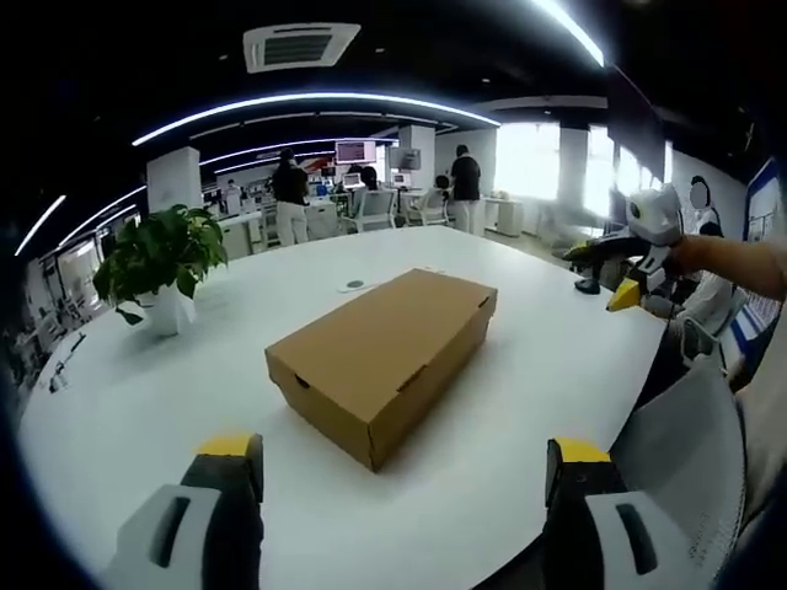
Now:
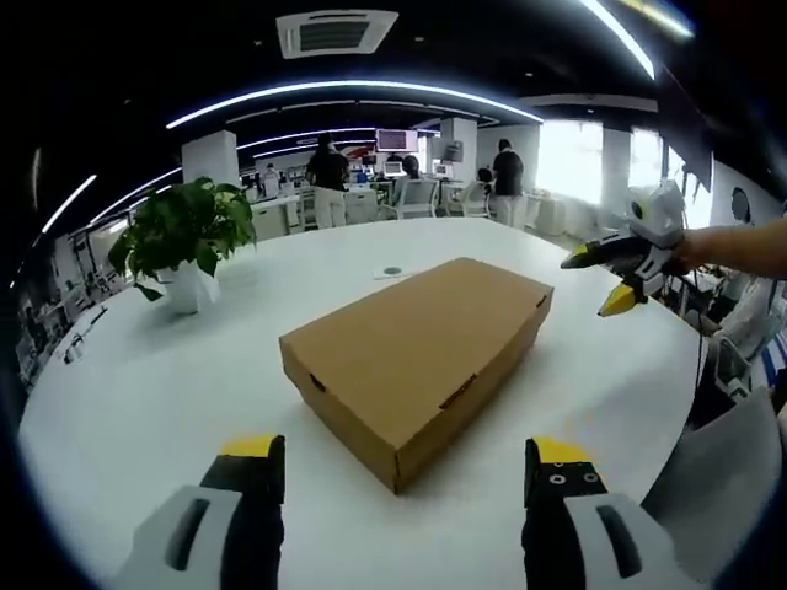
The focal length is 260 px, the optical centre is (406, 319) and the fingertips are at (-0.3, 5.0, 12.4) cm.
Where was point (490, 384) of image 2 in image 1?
[443, 373]
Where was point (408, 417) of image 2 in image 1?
[375, 398]
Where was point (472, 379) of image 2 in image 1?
[423, 368]
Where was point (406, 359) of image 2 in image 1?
[370, 357]
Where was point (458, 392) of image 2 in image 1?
[411, 379]
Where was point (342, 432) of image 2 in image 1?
[322, 424]
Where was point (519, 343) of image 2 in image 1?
[468, 339]
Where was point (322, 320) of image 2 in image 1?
[300, 331]
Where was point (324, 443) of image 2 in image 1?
[306, 438]
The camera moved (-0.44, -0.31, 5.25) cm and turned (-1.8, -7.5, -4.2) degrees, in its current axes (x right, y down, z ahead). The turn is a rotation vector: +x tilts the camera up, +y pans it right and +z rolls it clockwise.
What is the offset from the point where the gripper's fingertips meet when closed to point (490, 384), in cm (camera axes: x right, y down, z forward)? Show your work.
Same point in image 1: (443, 373)
Lens distortion: too large to triangulate
Depth by eye ≈ 22.4 cm
Right of the camera ≈ 7.7 cm
Down from the camera ≈ 5.9 cm
From the fingertips = (right, down, depth) - fingertips = (7.7, 5.9, 22.4) - (-0.3, 5.0, 12.4) = (8.0, 0.9, 10.0) cm
Would closing now pinch that exact spot? no
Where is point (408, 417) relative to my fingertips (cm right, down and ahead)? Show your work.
Same point in image 1: (375, 398)
Lens distortion: small
With the camera's turn undone = (375, 398) rotated by (1.8, 7.5, 4.2) degrees = (404, 387)
Parallax in y = 387 - 417 = -30 px
Pixels from centre = 387 - 319 = 68 px
Depth = (focal length · move down - pixels from centre · move ahead) / parallax = (260 · (-0.31) - 68 · 5.25) / (-30) = (-80.6 - 357) / (-30) = -437.6 / (-30) = 14.6 cm
Right of the camera ≈ 0.2 cm
Down from the camera ≈ 5.8 cm
From the fingertips = (right, down, depth) - fingertips = (0.2, 5.8, 14.6) - (-0.3, 5.0, 12.4) = (0.5, 0.8, 2.2) cm
Would closing now pinch that exact spot? no
